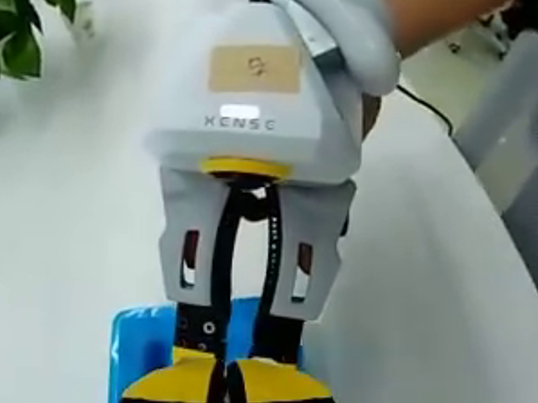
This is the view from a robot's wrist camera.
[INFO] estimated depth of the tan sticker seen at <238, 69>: 101 millimeters
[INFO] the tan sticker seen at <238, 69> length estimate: 25 millimeters
